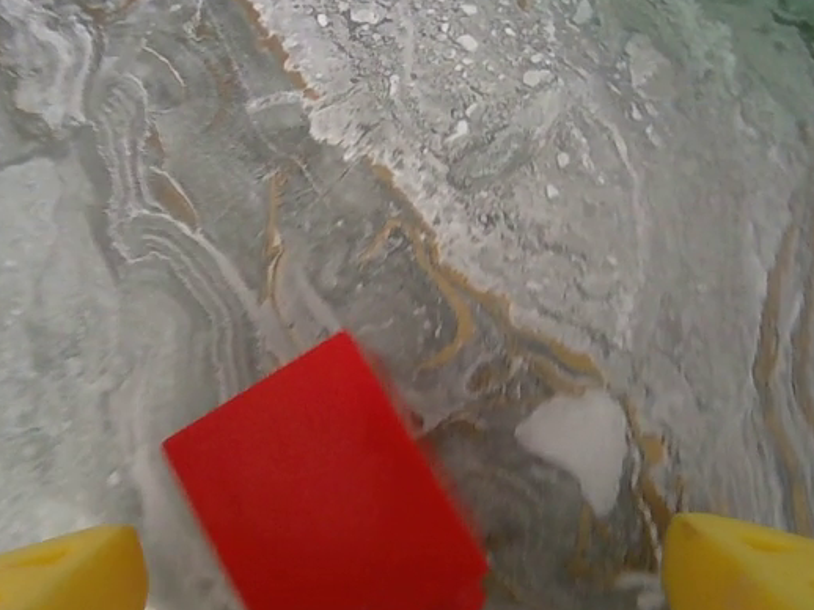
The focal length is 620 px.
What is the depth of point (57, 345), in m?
0.125
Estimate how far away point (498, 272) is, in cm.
11.8
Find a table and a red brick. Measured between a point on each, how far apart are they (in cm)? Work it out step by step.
Table: at (599, 175), depth ~ 11.9 cm
Red brick: at (324, 522), depth ~ 8.4 cm
Gap across the image ~ 7.4 cm
Depth gap = 11.9 - 8.4 = 3.5 cm
Straight-line distance = sqrt(gap across the image**2 + depth gap**2) = sqrt(7.4**2 + 3.5**2) = 8.2 cm
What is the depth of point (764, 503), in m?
0.107
